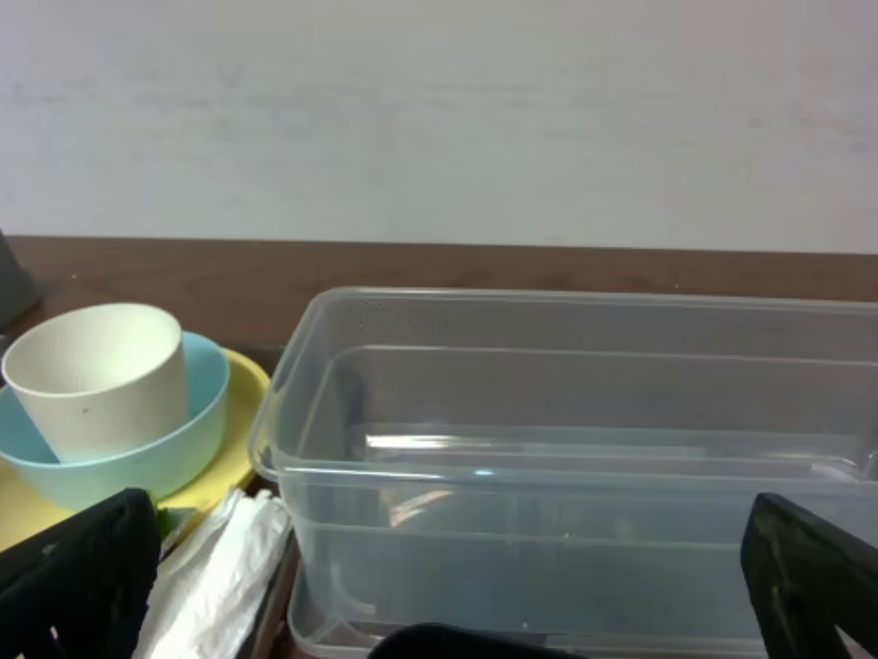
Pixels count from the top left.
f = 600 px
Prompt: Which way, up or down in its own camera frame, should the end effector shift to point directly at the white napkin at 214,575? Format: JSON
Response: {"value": "down"}

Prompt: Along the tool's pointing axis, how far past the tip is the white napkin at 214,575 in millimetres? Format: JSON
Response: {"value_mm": 111}

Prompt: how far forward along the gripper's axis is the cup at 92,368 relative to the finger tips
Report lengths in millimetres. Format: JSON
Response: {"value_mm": 196}

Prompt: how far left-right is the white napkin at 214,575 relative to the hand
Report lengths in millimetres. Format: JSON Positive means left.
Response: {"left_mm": 97}

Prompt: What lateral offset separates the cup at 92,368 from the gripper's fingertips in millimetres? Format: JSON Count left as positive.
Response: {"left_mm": 183}

